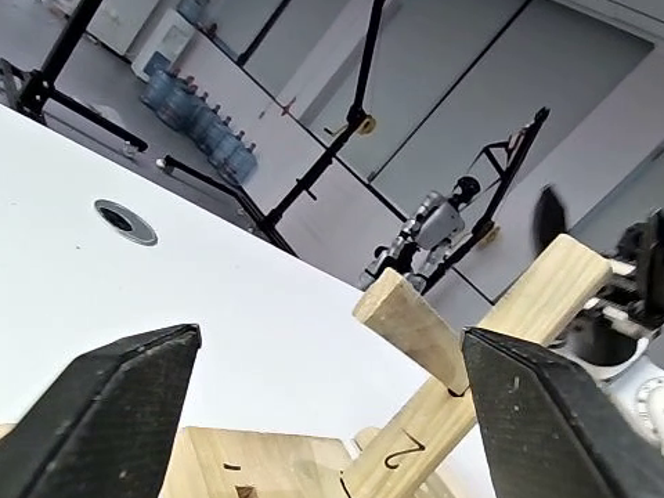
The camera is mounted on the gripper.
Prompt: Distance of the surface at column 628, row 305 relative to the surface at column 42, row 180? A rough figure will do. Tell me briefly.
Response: approx 483 mm

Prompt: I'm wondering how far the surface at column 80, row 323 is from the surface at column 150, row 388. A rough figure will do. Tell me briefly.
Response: Best guess: 213 mm.

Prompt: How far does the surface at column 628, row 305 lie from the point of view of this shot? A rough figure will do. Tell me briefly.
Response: I'd estimate 333 mm.

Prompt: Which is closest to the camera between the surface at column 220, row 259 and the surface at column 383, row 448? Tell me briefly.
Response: The surface at column 383, row 448 is the nearer one.

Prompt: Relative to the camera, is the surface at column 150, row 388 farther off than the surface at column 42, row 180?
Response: No.

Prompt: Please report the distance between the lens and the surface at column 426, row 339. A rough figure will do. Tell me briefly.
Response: Depth: 232 mm.

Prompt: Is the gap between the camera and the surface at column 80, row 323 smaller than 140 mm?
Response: No.

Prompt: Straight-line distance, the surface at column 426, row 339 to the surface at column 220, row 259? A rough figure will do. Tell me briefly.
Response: I'd say 317 mm.

